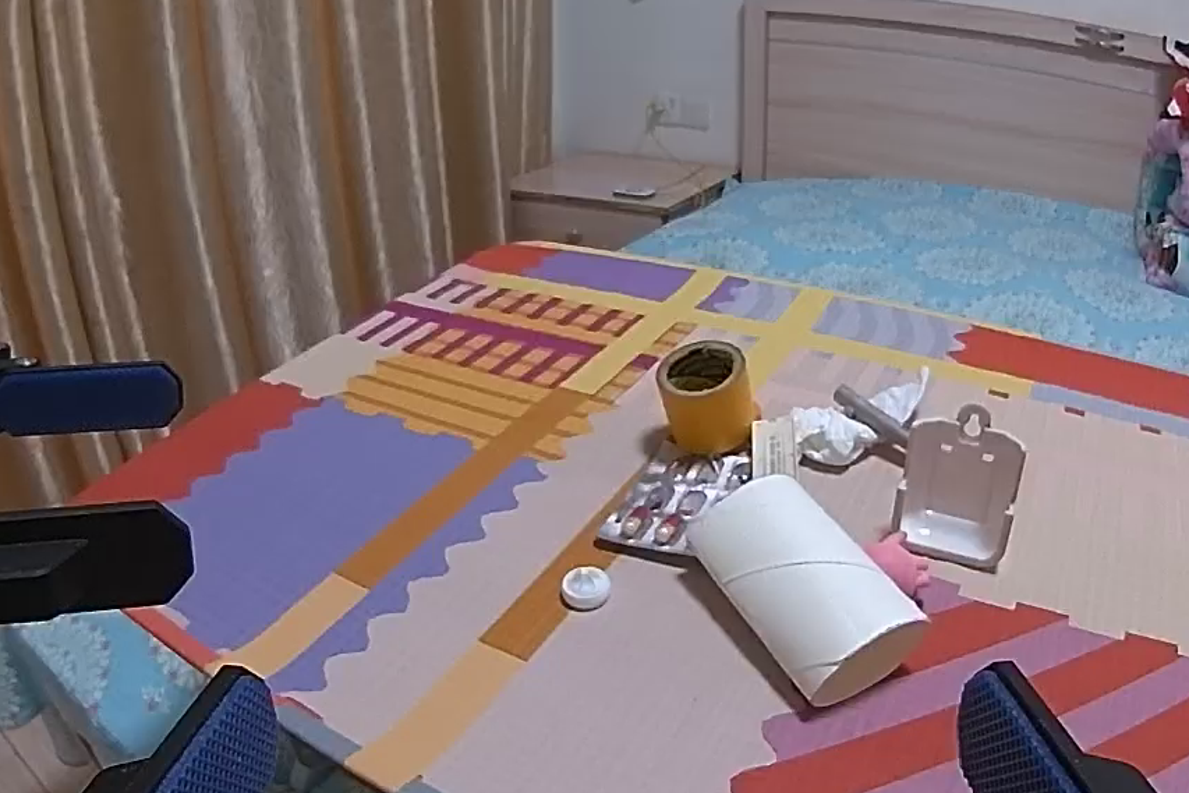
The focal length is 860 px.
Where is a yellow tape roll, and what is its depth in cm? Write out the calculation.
Position in the image: (706, 389)
Edge pixels: (695, 341), (720, 454)
Size in pixels = √((720 − 695)² + (454 − 341)²) = 116 px
Real size ≈ 6.3 cm
Distance = focal length × real size ÷ size in pixels = 860 × 6.3 ÷ 116 = 46.7 cm
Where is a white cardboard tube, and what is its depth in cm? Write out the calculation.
Position in the image: (791, 572)
Edge pixels: (752, 628), (858, 545)
Size in pixels = √((858 − 752)² + (628 − 545)²) = 135 px
Real size ≈ 5.3 cm
Distance = focal length × real size ÷ size in pixels = 860 × 5.3 ÷ 135 = 33.8 cm
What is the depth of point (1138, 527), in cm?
38.1
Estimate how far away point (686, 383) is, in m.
0.46
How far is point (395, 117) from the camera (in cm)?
180.5
